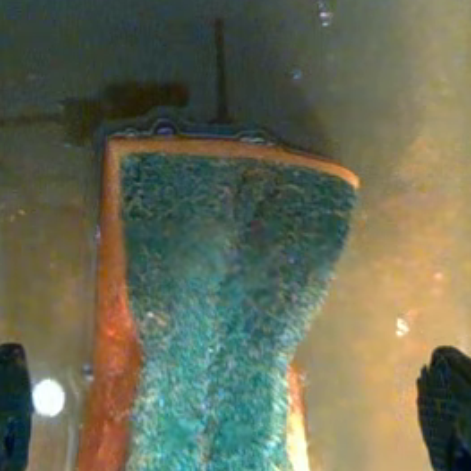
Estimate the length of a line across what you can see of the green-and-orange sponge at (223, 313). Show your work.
Actual size ≈ 4.6 cm
Edge pixels: (97, 303), (311, 320)
Apparent size = √((311 - 97)² + (320 - 303)²) = 215 px
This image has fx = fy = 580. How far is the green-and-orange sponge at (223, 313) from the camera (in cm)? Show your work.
Depth = focal length × actual size / apparent size = 580 × 4.6 / 215 = 12.4 cm
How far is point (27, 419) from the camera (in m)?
0.100
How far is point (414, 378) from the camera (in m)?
0.161
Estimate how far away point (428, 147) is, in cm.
15.6
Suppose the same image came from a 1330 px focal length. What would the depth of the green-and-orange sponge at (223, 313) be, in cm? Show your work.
Depth = focal length × actual size / apparent size = 1330 × 4.6 / 215 = 28.5 cm
